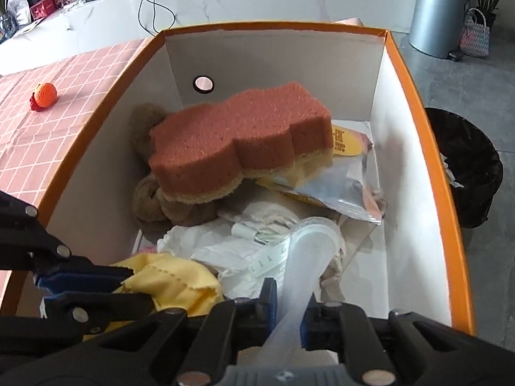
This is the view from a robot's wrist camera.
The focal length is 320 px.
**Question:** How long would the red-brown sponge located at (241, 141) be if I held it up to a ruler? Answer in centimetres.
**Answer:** 11.9 cm

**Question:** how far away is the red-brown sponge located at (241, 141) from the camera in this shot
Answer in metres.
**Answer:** 0.184 m

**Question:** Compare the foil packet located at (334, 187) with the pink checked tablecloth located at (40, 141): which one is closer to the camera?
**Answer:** the foil packet

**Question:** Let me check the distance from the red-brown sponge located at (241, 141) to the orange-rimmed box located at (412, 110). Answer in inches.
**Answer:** 4.4 in

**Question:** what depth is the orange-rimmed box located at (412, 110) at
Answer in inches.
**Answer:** 7.4 in

